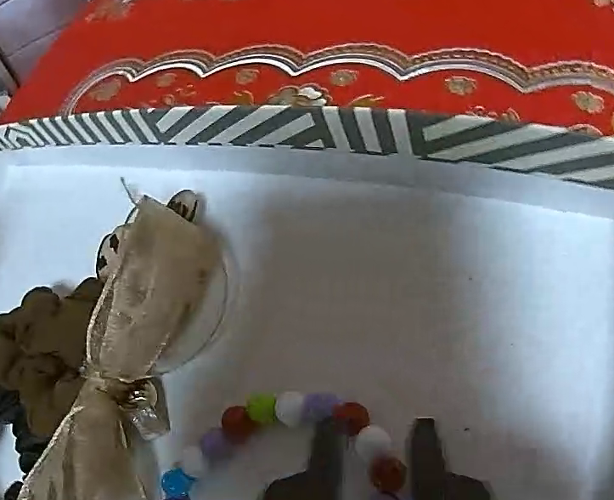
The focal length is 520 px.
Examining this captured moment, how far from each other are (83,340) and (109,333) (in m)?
0.01

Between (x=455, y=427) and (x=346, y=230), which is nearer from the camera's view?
(x=455, y=427)

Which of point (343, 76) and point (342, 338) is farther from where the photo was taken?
point (343, 76)

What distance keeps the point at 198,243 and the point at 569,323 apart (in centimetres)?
11.5

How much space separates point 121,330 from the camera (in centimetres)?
14.5

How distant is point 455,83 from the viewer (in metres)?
0.20

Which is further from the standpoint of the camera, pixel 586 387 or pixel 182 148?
pixel 182 148

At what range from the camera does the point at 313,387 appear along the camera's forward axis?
0.490 feet

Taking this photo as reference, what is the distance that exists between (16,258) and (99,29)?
0.19 metres

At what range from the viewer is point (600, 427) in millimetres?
117

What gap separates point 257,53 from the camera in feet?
0.81

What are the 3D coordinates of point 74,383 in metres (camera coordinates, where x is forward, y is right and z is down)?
(0.145, -0.072, 0.038)

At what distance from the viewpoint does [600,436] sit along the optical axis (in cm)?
11.5

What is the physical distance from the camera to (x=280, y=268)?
17.3 centimetres

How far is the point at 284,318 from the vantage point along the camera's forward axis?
16.4 cm

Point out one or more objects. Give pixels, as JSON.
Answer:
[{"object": "colourful bead bracelet", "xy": [276, 466]}]

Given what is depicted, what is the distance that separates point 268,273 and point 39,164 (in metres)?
0.17

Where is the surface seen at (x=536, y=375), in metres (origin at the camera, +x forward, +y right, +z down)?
(0.129, 0.062, 0.033)
